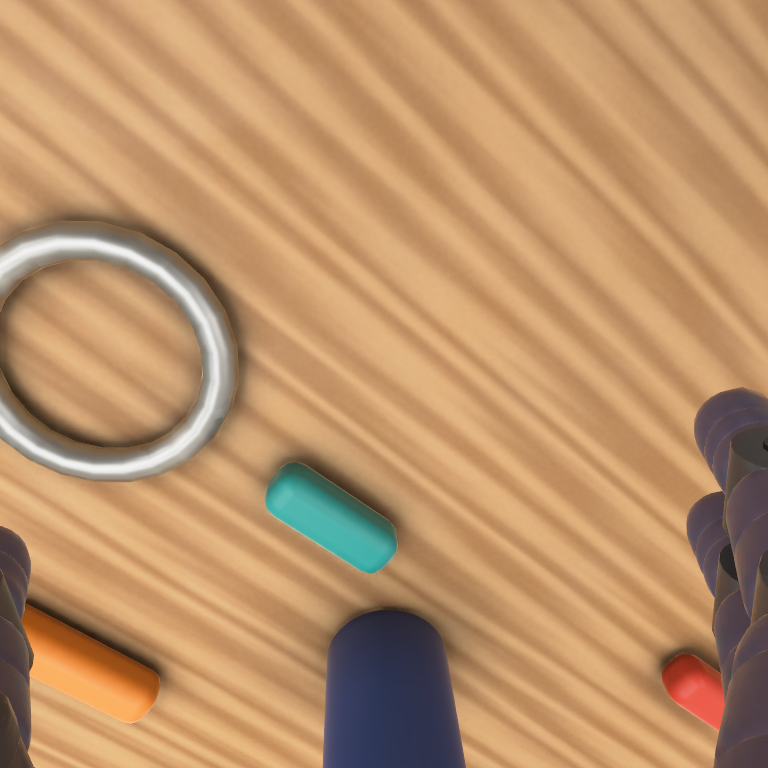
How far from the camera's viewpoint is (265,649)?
32.7cm

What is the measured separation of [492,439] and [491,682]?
0.438ft

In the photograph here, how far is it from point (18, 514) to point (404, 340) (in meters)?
0.178

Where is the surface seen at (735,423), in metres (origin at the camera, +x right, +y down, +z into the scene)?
(0.041, 0.005, 0.082)

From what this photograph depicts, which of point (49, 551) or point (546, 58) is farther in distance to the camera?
point (49, 551)

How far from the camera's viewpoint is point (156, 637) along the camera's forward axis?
12.64 inches

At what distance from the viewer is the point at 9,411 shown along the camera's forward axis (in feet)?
0.863

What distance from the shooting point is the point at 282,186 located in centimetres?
24.7

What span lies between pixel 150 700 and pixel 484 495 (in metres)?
0.175

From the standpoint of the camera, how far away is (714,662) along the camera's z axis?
34.3 centimetres

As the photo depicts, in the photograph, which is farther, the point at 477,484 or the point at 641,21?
the point at 477,484

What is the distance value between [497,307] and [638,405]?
0.244ft

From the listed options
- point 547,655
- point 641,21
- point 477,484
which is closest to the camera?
point 641,21

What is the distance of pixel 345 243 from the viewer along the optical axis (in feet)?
0.838

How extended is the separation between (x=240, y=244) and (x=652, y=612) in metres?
0.250

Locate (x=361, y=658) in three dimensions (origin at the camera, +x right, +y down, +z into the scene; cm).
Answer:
(-0.9, 11.5, 29.3)

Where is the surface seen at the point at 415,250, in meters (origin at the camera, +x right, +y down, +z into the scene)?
(0.012, -0.049, 0.258)

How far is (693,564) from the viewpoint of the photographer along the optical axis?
319mm

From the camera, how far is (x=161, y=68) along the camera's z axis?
231mm

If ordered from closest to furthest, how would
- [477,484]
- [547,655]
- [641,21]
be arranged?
1. [641,21]
2. [477,484]
3. [547,655]

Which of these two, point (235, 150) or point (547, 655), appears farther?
point (547, 655)

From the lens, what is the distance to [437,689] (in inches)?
11.17

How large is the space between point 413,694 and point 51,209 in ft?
0.742
